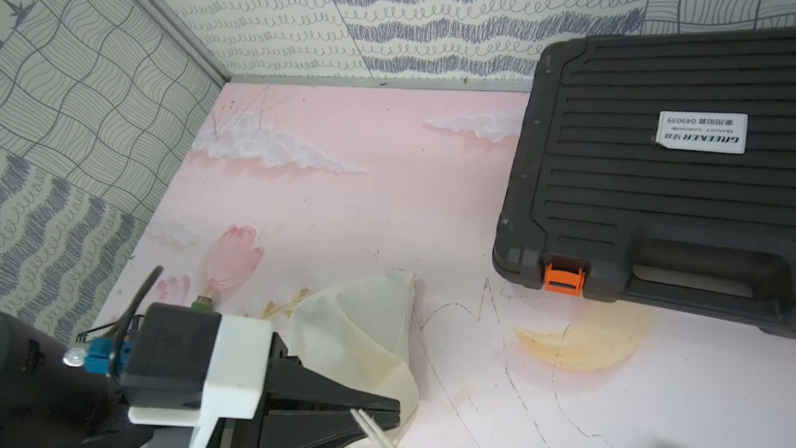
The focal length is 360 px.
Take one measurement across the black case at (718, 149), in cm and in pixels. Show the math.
Real size ≈ 26.9 cm
Opposite edges: (718, 33), (718, 317)
Apparent size = 317 - 33 = 284 px
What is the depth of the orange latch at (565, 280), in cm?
34.1
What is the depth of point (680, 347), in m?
0.353
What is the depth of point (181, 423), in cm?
14.9
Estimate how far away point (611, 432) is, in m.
0.348
